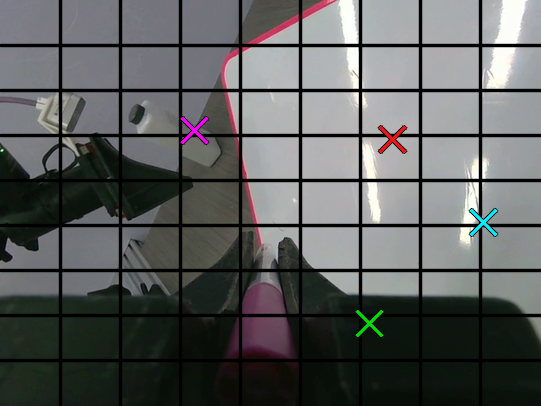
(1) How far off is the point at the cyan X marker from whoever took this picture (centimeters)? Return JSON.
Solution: {"value_cm": 24.9}
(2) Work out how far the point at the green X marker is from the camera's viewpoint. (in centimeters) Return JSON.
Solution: {"value_cm": 3.6}
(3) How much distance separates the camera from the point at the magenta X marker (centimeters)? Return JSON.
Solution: {"value_cm": 65.5}
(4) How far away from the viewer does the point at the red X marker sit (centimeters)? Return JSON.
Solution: {"value_cm": 27.8}
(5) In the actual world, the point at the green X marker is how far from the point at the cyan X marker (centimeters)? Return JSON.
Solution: {"value_cm": 26.0}
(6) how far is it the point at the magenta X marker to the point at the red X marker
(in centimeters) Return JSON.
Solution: {"value_cm": 46.3}
